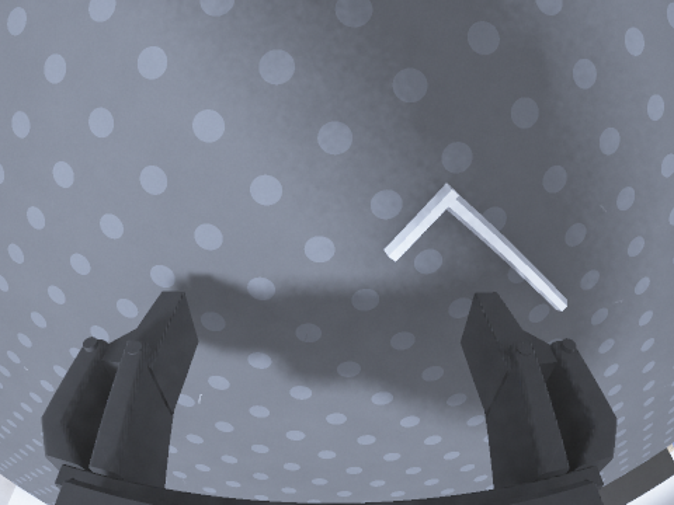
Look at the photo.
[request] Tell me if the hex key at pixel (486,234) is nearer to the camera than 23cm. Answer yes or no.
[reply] Yes.
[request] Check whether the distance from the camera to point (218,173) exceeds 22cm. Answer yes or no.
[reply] No.
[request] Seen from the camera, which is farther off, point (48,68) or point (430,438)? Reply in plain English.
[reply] Probably point (430,438).
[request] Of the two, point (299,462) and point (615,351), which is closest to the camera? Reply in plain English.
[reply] Going with point (615,351).
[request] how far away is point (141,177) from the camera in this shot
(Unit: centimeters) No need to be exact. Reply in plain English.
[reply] I'd say 11cm.
